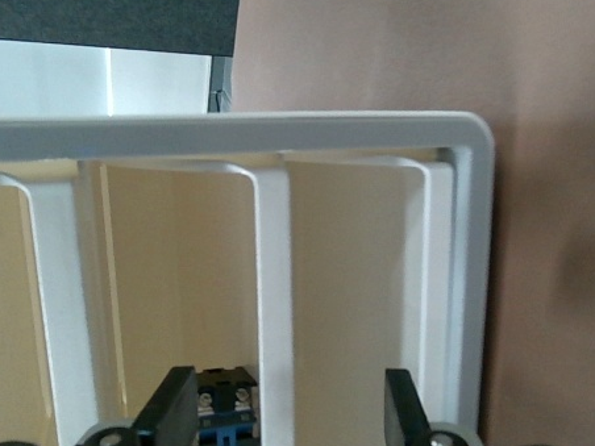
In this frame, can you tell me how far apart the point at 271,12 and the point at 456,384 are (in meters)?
0.374

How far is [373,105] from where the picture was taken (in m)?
0.296

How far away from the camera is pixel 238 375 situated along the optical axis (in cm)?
24.3

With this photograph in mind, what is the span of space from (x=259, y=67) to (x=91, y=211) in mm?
375

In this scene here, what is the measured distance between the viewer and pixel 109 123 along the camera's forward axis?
145 mm

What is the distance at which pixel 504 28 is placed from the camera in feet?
0.638

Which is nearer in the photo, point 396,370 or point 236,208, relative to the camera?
point 396,370

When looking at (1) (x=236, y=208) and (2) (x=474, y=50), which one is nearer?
(1) (x=236, y=208)

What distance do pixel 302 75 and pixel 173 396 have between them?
12.14 inches

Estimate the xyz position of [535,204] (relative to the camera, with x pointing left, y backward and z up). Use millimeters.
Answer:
(-88, -185, 7)

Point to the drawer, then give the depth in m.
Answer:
(274, 291), 0.178 m

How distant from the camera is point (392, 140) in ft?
0.587

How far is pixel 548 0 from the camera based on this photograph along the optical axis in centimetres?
17.4

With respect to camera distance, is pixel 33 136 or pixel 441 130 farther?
pixel 441 130

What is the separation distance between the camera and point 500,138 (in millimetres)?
199

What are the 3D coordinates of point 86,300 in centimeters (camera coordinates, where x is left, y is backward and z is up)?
(6.5, -16.0, -2.4)

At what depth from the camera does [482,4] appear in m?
0.206

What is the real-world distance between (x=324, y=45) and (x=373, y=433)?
25.4 centimetres
